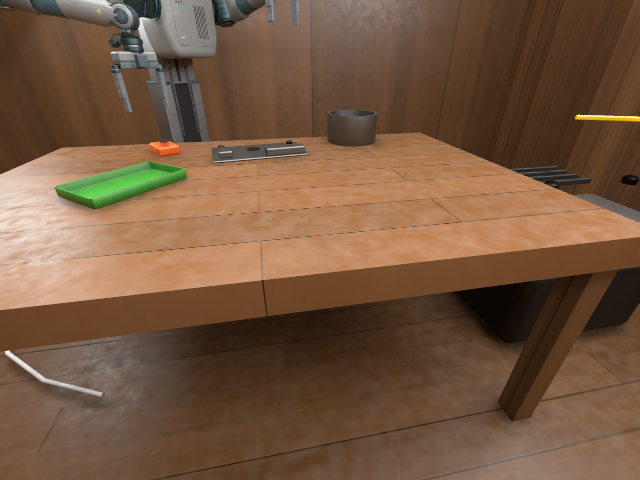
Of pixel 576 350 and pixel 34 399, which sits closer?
pixel 34 399

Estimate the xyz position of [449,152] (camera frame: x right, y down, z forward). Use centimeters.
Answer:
(51.6, -34.9, 121.3)

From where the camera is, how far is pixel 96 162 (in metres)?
1.106

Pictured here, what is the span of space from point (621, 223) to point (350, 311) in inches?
39.09

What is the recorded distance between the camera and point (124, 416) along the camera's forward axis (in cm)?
100.6

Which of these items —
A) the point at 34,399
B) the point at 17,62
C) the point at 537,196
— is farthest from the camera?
the point at 17,62

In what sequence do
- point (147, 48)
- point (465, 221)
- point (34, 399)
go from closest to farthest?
point (465, 221), point (34, 399), point (147, 48)

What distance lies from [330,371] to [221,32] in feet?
7.861

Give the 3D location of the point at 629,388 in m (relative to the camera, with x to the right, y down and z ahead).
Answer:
(1.105, 0.530, 1.086)

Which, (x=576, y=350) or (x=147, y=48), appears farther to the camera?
(x=147, y=48)

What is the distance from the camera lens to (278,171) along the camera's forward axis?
1005 mm

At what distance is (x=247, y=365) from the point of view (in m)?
1.175

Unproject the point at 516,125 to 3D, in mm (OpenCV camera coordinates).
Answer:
(1759, -1025, 2722)

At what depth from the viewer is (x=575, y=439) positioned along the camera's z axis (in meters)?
0.939

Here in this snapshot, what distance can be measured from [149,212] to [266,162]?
1.567 feet

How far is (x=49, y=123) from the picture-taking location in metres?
2.294

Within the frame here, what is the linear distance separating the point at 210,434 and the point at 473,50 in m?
3.220

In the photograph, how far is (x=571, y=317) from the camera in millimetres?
758

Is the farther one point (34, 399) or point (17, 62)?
point (17, 62)

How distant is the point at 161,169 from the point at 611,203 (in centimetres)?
167.4

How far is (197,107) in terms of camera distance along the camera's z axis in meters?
1.713

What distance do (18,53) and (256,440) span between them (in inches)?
113.21

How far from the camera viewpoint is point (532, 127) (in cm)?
256.4
